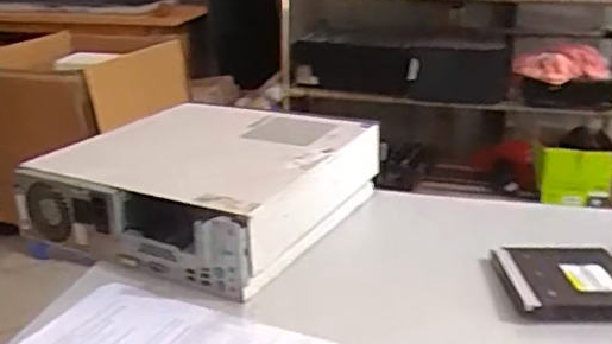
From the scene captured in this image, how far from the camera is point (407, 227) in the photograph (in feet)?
2.909

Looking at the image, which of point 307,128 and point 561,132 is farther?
point 561,132

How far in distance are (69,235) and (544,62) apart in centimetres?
217.4

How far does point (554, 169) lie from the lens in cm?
249.0

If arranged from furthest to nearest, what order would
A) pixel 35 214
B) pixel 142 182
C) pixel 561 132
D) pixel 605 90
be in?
pixel 561 132
pixel 605 90
pixel 35 214
pixel 142 182

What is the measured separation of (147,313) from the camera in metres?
0.671

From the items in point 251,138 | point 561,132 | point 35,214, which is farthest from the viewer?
point 561,132

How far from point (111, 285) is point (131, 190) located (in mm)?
108

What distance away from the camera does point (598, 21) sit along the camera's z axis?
8.817 ft

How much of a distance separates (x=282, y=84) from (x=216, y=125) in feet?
6.592

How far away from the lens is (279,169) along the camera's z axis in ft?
2.647

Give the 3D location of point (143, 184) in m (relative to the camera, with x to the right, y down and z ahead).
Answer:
(-0.183, 0.014, 0.754)

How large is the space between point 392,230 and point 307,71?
2.066 meters

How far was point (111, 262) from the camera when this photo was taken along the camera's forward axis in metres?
0.778

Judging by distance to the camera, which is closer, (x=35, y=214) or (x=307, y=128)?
(x=35, y=214)

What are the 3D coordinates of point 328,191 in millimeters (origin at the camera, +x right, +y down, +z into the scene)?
(28, 24, 816)

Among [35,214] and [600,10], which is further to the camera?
[600,10]

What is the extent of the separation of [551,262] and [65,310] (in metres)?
0.524

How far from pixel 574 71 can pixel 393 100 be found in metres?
0.714

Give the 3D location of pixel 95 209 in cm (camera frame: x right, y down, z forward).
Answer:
(-24.4, 4.3, 78.0)

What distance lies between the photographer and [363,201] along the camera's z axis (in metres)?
0.917

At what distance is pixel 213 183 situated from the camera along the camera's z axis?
0.756 m

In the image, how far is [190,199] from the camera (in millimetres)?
700
